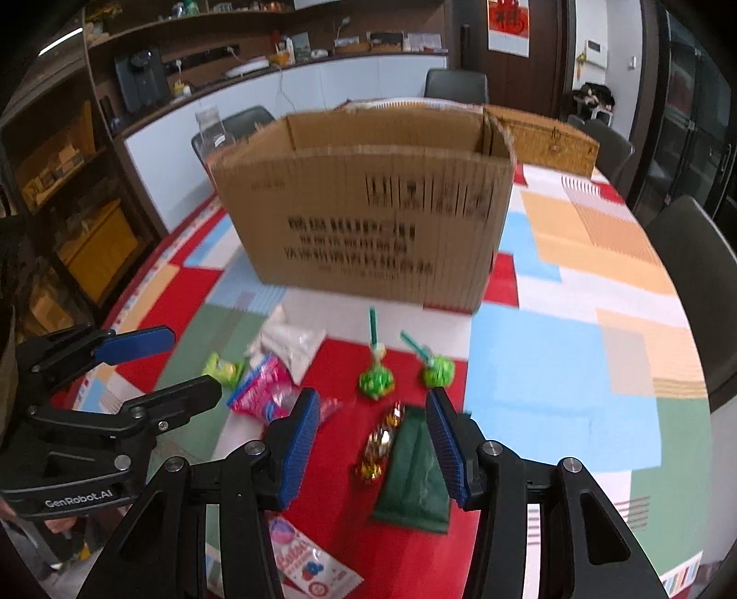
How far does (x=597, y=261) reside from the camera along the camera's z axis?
0.936ft

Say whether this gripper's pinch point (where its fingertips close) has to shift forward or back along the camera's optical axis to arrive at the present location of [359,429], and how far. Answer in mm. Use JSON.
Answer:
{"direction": "forward", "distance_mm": 72}

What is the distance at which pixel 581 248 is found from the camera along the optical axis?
0.987 ft

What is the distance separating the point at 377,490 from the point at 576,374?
19.5 centimetres

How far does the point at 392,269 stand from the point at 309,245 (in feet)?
0.237

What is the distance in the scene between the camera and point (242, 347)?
0.255m

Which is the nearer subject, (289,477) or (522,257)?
(289,477)

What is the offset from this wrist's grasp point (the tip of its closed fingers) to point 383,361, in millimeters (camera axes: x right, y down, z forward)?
(7, 0, 105)

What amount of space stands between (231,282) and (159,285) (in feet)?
0.458

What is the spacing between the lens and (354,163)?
15.9 centimetres

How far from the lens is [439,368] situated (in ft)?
0.659

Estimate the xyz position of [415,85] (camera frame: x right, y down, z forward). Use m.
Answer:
(0.287, -1.557, 1.417)

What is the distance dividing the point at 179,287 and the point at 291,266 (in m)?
0.194

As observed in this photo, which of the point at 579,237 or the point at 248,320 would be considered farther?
the point at 579,237

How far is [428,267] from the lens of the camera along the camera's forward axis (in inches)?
8.63

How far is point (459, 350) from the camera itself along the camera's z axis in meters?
0.233

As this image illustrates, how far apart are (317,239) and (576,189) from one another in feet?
1.663

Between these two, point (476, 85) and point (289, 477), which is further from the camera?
point (476, 85)

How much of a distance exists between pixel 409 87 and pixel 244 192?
1947 millimetres

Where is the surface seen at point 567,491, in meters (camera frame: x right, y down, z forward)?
(0.053, 0.047, 0.053)

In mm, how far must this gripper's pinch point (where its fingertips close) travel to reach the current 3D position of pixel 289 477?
68

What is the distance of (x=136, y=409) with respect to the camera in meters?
0.085

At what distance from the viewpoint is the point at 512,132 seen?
1.365 ft

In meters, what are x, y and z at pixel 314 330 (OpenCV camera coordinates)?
(-0.049, 0.011, 0.235)

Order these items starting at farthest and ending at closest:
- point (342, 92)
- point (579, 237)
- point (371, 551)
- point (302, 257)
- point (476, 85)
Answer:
point (342, 92) > point (476, 85) > point (579, 237) > point (302, 257) > point (371, 551)

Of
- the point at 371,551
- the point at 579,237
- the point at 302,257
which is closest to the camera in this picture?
the point at 371,551

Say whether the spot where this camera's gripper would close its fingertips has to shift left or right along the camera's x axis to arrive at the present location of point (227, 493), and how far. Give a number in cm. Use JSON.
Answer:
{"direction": "left", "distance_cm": 3.7}
